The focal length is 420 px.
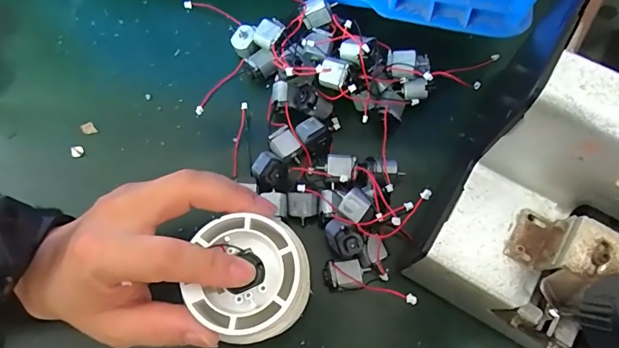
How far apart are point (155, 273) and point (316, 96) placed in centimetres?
16.3

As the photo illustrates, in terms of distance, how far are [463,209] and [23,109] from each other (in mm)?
318

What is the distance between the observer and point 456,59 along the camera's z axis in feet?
1.106

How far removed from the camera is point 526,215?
0.200 m

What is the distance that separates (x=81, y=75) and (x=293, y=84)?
0.167m

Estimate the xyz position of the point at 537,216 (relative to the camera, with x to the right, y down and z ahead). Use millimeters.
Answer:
(109, 20, 200)

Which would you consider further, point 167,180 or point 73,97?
point 73,97

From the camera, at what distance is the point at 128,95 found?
1.046ft

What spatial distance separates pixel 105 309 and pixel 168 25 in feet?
0.749

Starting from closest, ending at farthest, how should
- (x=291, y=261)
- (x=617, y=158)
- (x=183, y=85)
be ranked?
(x=617, y=158) → (x=291, y=261) → (x=183, y=85)

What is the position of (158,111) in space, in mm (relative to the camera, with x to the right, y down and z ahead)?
(-113, -47, 314)

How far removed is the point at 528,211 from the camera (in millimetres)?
200

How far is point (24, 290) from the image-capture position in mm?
211

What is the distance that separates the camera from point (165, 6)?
340 mm

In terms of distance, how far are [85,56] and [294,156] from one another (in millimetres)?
188

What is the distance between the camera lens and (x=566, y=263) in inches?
6.77

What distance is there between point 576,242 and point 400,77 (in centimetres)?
15.6

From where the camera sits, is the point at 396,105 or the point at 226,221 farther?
the point at 396,105

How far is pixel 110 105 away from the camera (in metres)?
0.315

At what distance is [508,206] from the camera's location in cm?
20.2

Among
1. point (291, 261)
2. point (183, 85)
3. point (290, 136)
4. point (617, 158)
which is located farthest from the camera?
point (183, 85)

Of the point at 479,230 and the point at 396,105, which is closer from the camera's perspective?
the point at 479,230

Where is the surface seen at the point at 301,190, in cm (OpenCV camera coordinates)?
(-0.5, 1.0, 26.4)
